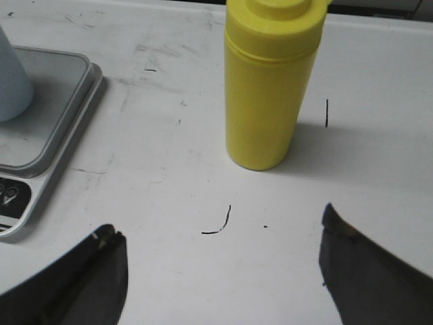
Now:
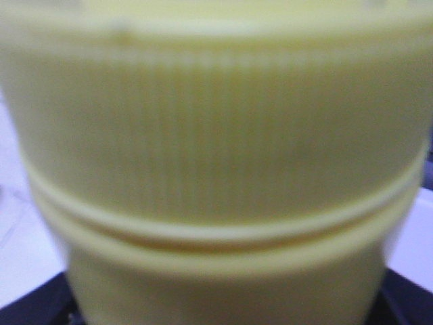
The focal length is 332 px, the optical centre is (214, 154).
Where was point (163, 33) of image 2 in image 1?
out of view
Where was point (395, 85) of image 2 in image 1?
out of view
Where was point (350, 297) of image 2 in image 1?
on the gripper
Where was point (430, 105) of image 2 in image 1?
out of view
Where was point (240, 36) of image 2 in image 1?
out of view
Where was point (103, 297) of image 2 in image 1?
on the gripper
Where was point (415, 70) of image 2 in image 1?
out of view
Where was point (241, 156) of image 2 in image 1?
out of view
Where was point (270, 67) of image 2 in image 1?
out of view
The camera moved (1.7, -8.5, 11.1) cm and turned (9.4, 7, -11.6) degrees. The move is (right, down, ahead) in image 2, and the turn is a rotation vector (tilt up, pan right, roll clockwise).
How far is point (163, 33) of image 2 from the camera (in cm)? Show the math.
Same point in image 1: out of view, so can't triangulate
Depth: about 16.7 cm
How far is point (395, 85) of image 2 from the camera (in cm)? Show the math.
Same point in image 1: out of view, so can't triangulate
Depth: about 19.0 cm
